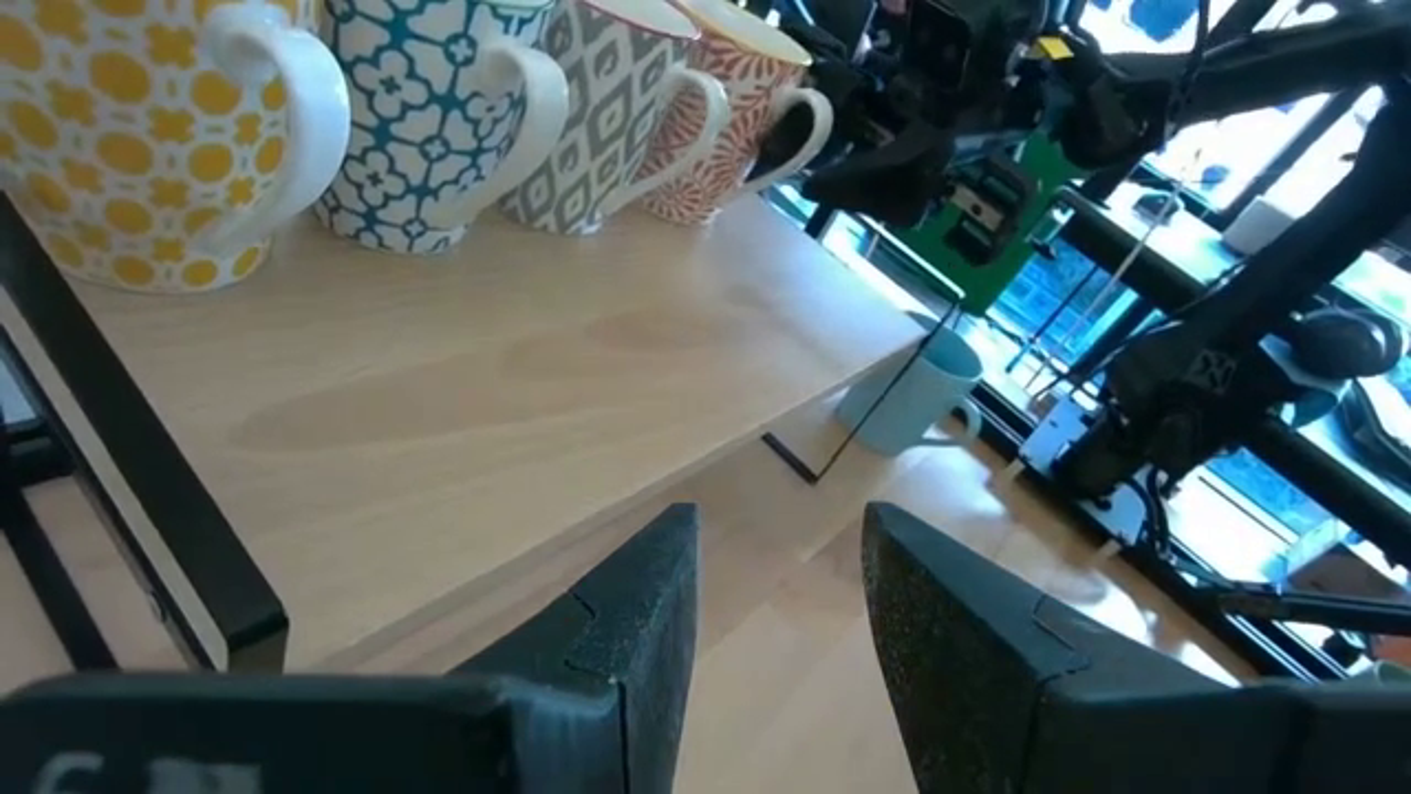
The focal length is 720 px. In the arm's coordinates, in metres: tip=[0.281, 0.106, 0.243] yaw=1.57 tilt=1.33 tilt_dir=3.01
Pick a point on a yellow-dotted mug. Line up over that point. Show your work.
Yellow-dotted mug: pixel (142, 133)
Where the gripper would land: below the image
Gap right in the image ≈ -0.151 m
Gap up in the image ≈ 0.107 m
Image right, in the arm's axes = (cos(yaw), sin(yaw)) = (cos(1.57), sin(1.57)) = (0.001, 1.000)
Image up, in the arm's axes = (-sin(yaw), cos(yaw)) = (-1.000, 0.001)
Move = gap right × image right + gap up × image up = -0.151 × (0.001, 1.000) + 0.107 × (-1.000, 0.001) = (-0.107, -0.151) m
Target = tip + move = (0.281, 0.106) + (-0.107, -0.151) = (0.174, -0.045) m
Length of the move = √((-0.107)² + (-0.151)²) = 0.185 m
Lined up before moving (within 0.02 m)? 0.185 ≥ 0.02, so no
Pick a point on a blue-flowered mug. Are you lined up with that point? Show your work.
Blue-flowered mug: pixel (431, 122)
Where the gripper would land: below the image
Gap right in the image ≈ -0.102 m
Gap up in the image ≈ 0.177 m
Image right, in the arm's axes = (cos(yaw), sin(yaw)) = (cos(1.57), sin(1.57)) = (0.001, 1.000)
Image up, in the arm's axes = (-sin(yaw), cos(yaw)) = (-1.000, 0.001)
Move = gap right × image right + gap up × image up = -0.102 × (0.001, 1.000) + 0.177 × (-1.000, 0.001) = (-0.177, -0.102) m
Target = tip + move = (0.281, 0.106) + (-0.177, -0.102) = (0.104, 0.004) m
Length of the move = √((-0.177)² + (-0.102)²) = 0.204 m
Lined up (within 0.02 m)? 0.204 ≥ 0.02, so no
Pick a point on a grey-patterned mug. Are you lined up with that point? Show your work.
Grey-patterned mug: pixel (587, 122)
Where the gripper would land: below the image
Gap right in the image ≈ -0.056 m
Gap up in the image ≈ 0.240 m
Image right, in the arm's axes = (cos(yaw), sin(yaw)) = (cos(1.57), sin(1.57)) = (0.001, 1.000)
Image up, in the arm's axes = (-sin(yaw), cos(yaw)) = (-1.000, 0.001)
Move = gap right × image right + gap up × image up = -0.056 × (0.001, 1.000) + 0.240 × (-1.000, 0.001) = (-0.240, -0.056) m
Target = tip + move = (0.281, 0.106) + (-0.240, -0.056) = (0.041, 0.050) m
Length of the move = √((-0.240)² + (-0.056)²) = 0.246 m
Lined up (within 0.02 m)? 0.246 ≥ 0.02, so no
